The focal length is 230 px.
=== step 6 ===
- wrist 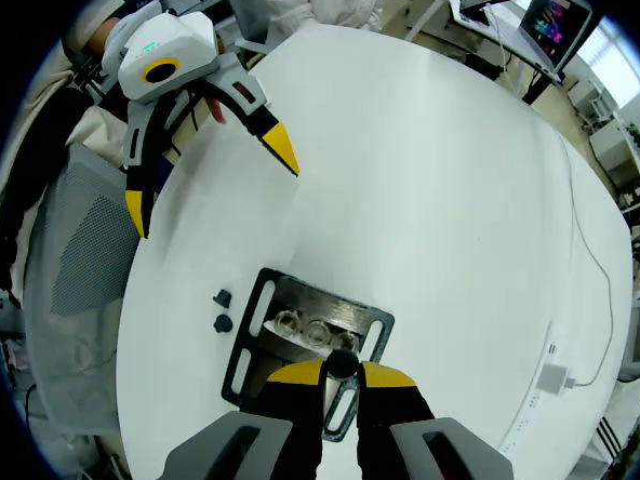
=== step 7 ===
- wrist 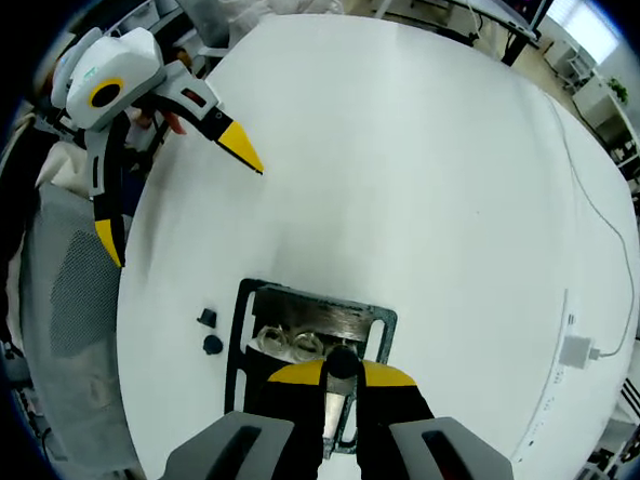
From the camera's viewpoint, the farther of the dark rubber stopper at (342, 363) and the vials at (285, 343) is the vials.
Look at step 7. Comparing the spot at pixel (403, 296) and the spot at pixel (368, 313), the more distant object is the spot at pixel (403, 296).
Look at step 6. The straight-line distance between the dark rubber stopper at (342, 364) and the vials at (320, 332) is 46 mm.
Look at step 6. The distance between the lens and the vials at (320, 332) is 157 mm.
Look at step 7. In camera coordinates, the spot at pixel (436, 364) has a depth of 166 mm.
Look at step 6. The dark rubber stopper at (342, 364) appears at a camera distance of 113 mm.
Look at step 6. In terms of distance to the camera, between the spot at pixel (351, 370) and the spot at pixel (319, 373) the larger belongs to the spot at pixel (351, 370).
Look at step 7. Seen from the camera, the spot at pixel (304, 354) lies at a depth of 133 mm.
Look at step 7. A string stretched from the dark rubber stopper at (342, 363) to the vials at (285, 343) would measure 42 mm.
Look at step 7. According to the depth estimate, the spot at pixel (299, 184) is 209 mm from the camera.
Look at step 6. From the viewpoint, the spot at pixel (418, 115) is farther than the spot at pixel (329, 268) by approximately 45 mm.
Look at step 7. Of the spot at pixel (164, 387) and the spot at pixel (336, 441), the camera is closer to the spot at pixel (336, 441).
